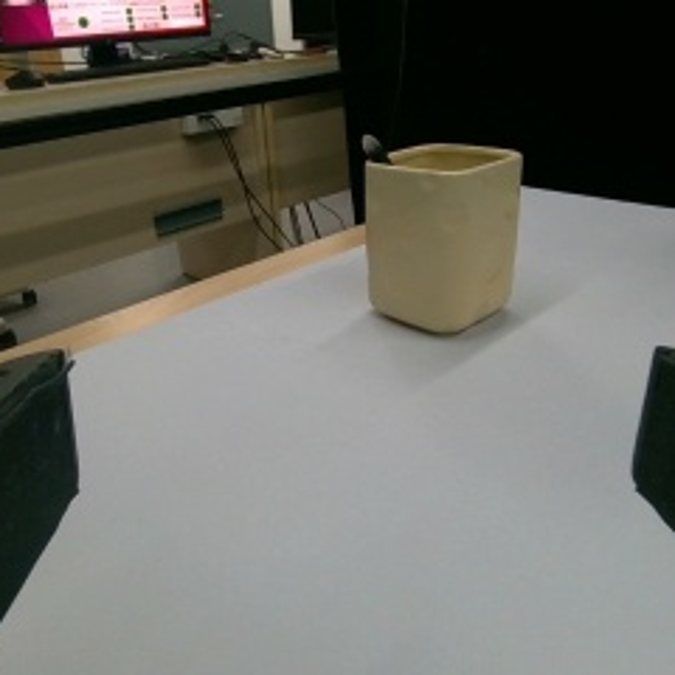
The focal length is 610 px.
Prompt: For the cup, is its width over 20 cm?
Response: no

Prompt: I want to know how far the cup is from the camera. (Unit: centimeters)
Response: 36.9 cm

